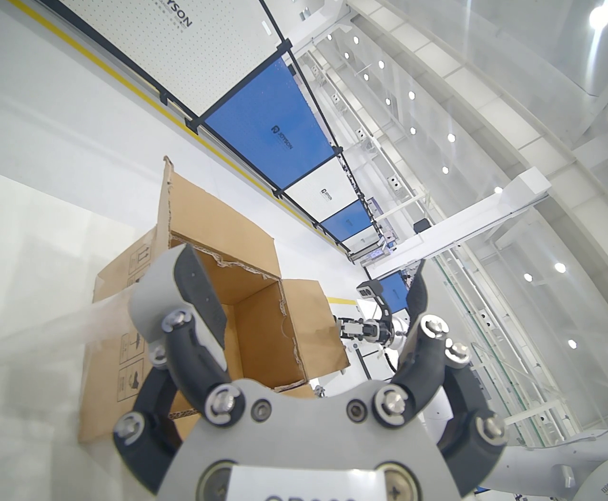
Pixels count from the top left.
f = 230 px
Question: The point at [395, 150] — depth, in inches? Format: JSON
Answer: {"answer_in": 282.2}

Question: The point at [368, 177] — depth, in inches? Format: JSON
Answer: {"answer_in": 277.4}

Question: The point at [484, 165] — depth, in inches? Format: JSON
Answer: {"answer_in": 206.9}

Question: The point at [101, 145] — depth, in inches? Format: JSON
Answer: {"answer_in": 47.3}

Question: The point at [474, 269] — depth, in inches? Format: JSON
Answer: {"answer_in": 256.2}

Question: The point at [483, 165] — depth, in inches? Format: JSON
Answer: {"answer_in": 207.7}

